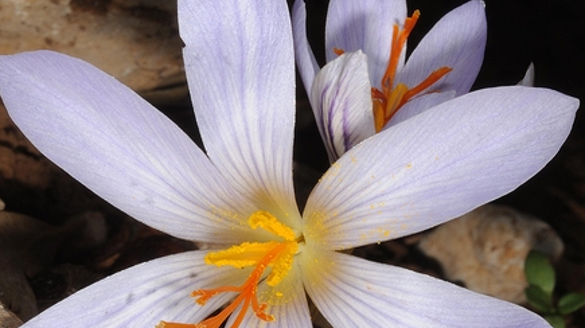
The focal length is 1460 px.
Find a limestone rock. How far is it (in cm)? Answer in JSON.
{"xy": [491, 249], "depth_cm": 19.8}
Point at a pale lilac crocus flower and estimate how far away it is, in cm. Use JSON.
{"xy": [266, 250], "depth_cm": 15.1}
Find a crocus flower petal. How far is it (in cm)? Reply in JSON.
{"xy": [237, 57], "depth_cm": 14.9}
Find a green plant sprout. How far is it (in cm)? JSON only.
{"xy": [546, 289], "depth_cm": 19.3}
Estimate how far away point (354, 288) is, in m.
0.151
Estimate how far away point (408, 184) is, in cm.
14.4
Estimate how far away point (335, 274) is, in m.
0.153
